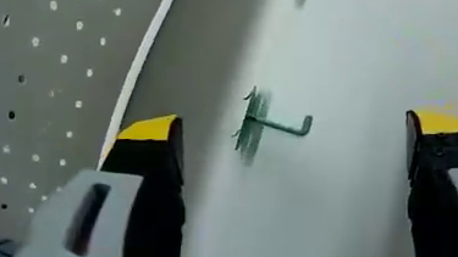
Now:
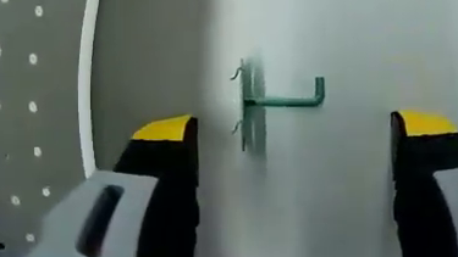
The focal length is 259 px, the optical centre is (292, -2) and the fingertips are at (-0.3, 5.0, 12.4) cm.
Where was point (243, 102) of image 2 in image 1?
[245, 116]
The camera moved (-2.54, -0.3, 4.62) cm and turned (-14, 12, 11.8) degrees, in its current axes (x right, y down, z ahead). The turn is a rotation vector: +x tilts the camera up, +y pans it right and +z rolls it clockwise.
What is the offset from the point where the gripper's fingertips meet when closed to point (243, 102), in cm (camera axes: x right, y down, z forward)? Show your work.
In image 1: (245, 116)
Lens distortion: too large to triangulate
Depth by eye ~ 12.2 cm
Right of the camera ~ -2.4 cm
Down from the camera ~ 5.3 cm
Offset = (right, down, depth) - fingertips = (-2.4, 5.3, 12.2) - (-0.3, 5.0, 12.4) = (-2.1, 0.3, -0.2) cm
Between the fingers? maybe
